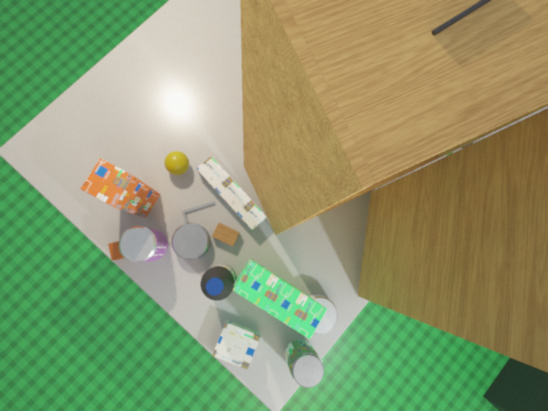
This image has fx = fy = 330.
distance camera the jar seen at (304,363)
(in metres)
0.667 m.

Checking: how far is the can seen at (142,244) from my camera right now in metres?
0.674 m.

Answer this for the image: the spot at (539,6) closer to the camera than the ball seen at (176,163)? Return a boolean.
True

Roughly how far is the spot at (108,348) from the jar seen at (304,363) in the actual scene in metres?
1.173 m.

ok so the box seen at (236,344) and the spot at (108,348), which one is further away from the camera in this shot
The spot at (108,348).

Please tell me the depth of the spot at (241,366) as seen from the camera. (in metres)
0.736 m.

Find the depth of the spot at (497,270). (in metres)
0.379 m.

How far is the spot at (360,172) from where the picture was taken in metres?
0.208 m.

